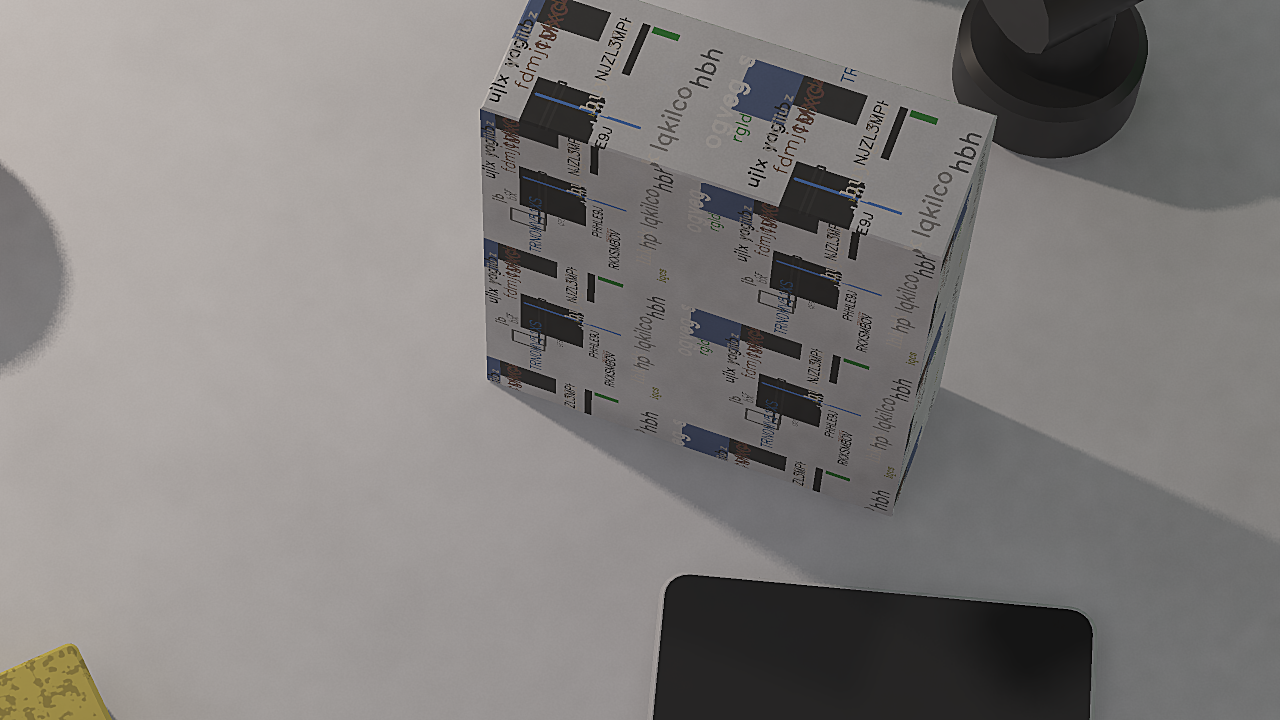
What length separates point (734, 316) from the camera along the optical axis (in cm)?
129.0

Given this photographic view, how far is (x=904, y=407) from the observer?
130.3cm

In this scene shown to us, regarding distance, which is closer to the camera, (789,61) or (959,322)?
(789,61)

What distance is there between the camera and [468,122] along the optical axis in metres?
1.455

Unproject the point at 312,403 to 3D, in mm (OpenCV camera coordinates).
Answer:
(-122, 16, 1398)

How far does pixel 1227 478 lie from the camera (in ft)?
4.571

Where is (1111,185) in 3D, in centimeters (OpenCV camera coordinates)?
(18.2, -6.7, 144.9)

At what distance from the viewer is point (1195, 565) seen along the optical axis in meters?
1.377

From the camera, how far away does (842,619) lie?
135.5 centimetres

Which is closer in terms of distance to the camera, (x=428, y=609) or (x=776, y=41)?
(x=428, y=609)

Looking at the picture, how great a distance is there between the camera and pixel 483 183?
1.272 metres

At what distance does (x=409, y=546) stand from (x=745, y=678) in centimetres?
13.4

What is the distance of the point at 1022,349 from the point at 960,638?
0.125 meters

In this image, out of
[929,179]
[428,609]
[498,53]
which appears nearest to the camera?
[929,179]

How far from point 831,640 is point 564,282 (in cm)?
16.4

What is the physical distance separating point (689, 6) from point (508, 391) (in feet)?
0.603

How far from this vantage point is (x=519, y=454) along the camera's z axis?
1391 mm
